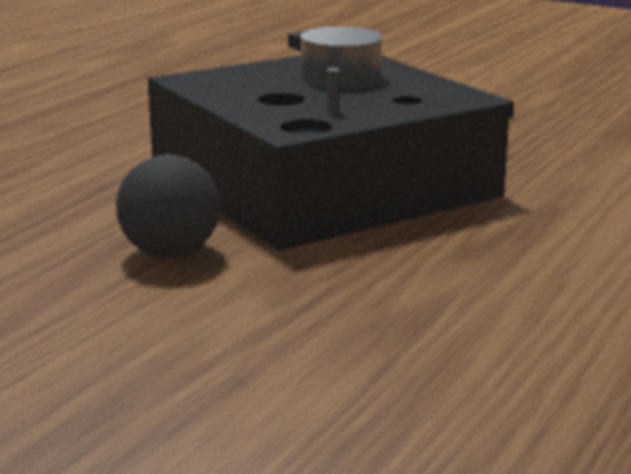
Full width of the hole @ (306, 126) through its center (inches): 0.8 in
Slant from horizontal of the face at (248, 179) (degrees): 90°
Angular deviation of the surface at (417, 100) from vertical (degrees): 84°
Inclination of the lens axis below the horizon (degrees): 23°
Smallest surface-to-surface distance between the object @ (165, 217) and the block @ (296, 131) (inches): 0.7 in
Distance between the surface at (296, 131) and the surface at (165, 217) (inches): 2.9 in
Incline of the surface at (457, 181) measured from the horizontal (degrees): 90°
